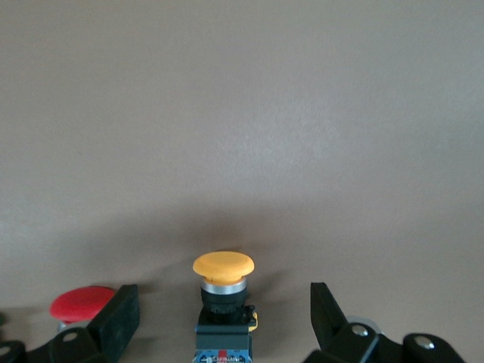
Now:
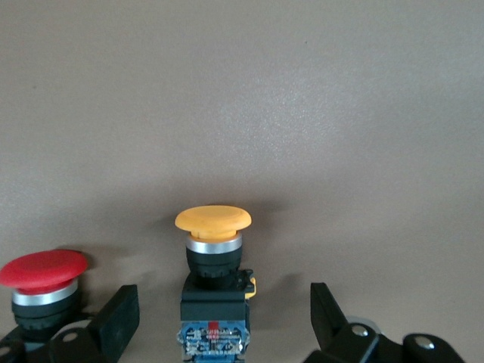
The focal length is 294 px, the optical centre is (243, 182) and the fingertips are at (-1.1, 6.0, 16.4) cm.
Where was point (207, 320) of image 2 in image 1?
[217, 349]
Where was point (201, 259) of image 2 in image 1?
[213, 298]
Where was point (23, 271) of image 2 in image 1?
[65, 305]
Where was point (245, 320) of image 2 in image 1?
[248, 349]
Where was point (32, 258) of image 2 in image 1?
[72, 294]
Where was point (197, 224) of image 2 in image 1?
[211, 270]
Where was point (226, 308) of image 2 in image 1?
[233, 339]
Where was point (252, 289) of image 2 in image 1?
[255, 323]
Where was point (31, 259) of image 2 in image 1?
[72, 295]
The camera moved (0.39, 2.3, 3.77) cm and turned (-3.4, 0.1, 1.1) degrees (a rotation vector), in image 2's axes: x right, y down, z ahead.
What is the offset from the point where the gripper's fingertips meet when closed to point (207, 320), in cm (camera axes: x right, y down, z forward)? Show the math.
Same point in image 1: (217, 349)
Lens distortion: small
Corrected for the turn = (217, 349) rotated by (3.4, -0.1, -1.1) degrees = (220, 327)
Parallax in x = 220 − 207 = 13 px
Pixels from centre = 220 − 243 = -23 px
Depth = (focal length × move right − pixels from centre × move ahead) ÷ parallax = (294 × 0.39 − (-23) × 3.77) ÷ 13 = (114.66 − (-86.71)) ÷ 13 = 201.37 ÷ 13 = 15.5 cm
Right of the camera = (x − centre x) × depth ÷ focal length = (207 − 243) × 15.5 ÷ 294 = -1.9 cm
Down from the camera = (y − centre y) × depth ÷ focal length = (320 − 182) × 15.5 ÷ 294 = 7.3 cm
Offset = (right, down, depth) − fingertips = (-1.9, 7.3, 15.5) − (-1.1, 6.0, 16.4) = (-0.8, 1.3, -0.9) cm
Between the fingers? maybe
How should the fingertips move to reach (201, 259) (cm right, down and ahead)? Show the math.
Same point in image 1: (213, 298)
Lens distortion: small
Corrected for the turn = (213, 298) rotated by (3.4, -0.1, -1.1) degrees = (215, 279)
Parallax in y = 279 − 259 = 20 px
Pixels from centre = 279 − 182 = 97 px
Depth = (focal length × move down − pixels from centre × move ahead) ÷ parallax = (294 × 2.3 − 97 × 3.77) ÷ 20 = (676.2 − 365.69) ÷ 20 = 310.51 ÷ 20 = 15.5 cm
Right of the camera = (x − centre x) × depth ÷ focal length = (201 − 243) × 15.5 ÷ 294 = -2.2 cm
Down from the camera = (y − centre y) × depth ÷ focal length = (259 − 182) × 15.5 ÷ 294 = 4.1 cm
Offset = (right, down, depth) − fingertips = (-2.2, 4.1, 15.5) − (-1.1, 6.0, 16.4) = (-1.1, -1.9, -0.9) cm
Between the fingers? no
